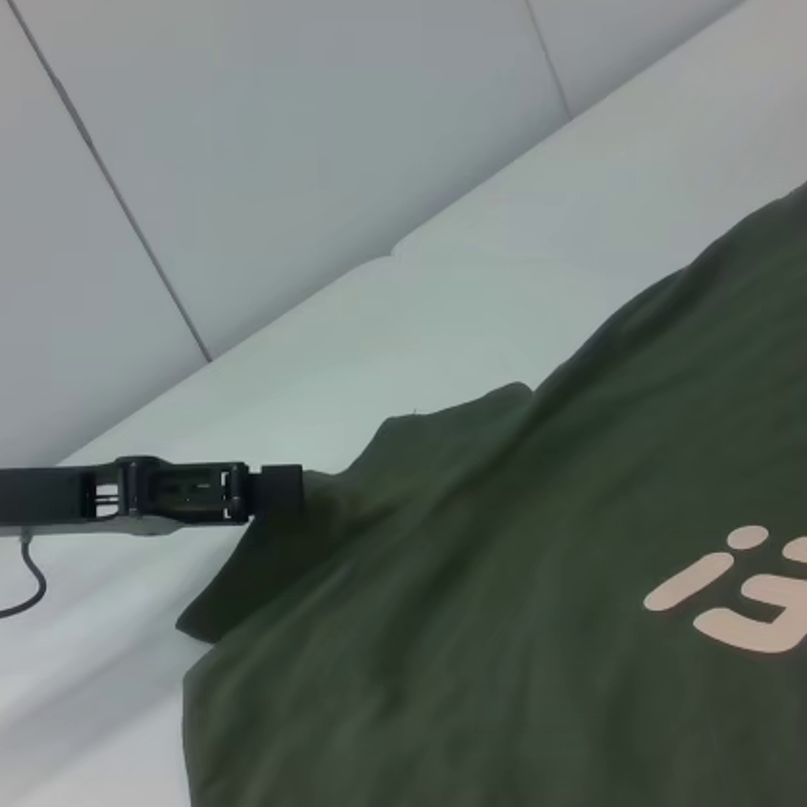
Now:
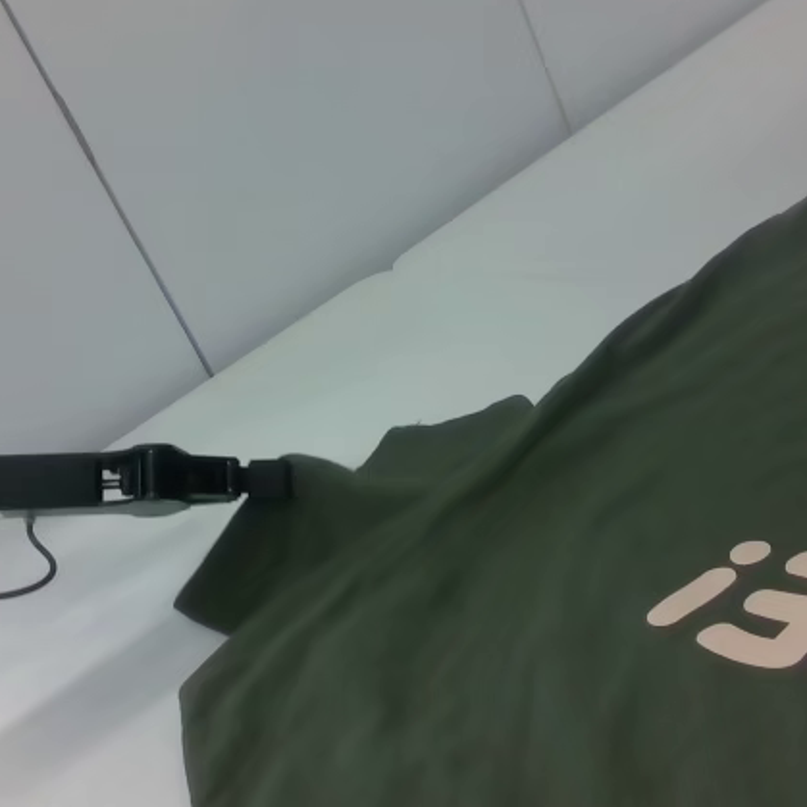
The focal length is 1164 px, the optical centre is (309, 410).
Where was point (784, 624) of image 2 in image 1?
[781, 609]
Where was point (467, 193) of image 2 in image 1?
[466, 179]
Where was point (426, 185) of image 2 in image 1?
[425, 172]
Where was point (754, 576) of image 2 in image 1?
[751, 561]
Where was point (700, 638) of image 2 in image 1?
[697, 623]
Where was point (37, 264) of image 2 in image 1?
[35, 251]
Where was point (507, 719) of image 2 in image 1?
[504, 704]
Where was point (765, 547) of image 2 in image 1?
[762, 532]
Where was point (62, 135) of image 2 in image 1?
[60, 121]
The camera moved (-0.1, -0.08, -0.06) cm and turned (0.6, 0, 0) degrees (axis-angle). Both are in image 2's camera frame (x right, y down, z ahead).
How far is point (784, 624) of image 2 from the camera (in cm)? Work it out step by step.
Same point in image 1: (781, 609)
Lens distortion: small
Without the rotation = (781, 609) rotated by (-0.6, 0, 0) degrees = (782, 622)
Disparity in x = 782 - 784 = -2 px, too small to triangulate
Depth by eye ~ 35.9 cm
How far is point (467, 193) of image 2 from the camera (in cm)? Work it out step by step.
Same point in image 1: (466, 179)
Lens distortion: small
Without the rotation = (466, 179) rotated by (-0.6, 0, 0) degrees = (466, 192)
Disparity in x = 466 - 467 = -1 px, too small to triangulate
Depth by eye ~ 97.9 cm
